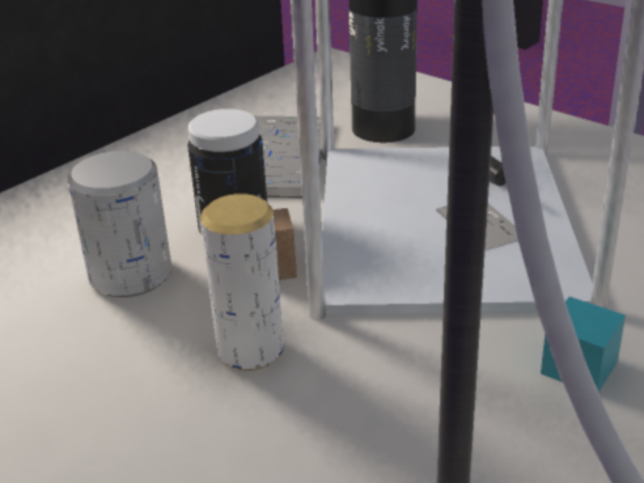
Please tell me whether point (160, 267) or the can seen at (244, 280) is farther from the camera.
A) the can seen at (244, 280)
B) point (160, 267)
B) point (160, 267)
Please tell me whether point (348, 293) or point (149, 66) is farther from the camera.
A) point (149, 66)
B) point (348, 293)
A) point (149, 66)
Please tell me whether point (422, 380) or the jar seen at (225, 157) is farther from the camera.
A) the jar seen at (225, 157)
B) point (422, 380)
A) the jar seen at (225, 157)
Please tell me whether point (330, 313) or point (338, 206) is farther from the camera.
A) point (338, 206)
B) point (330, 313)
A) point (338, 206)
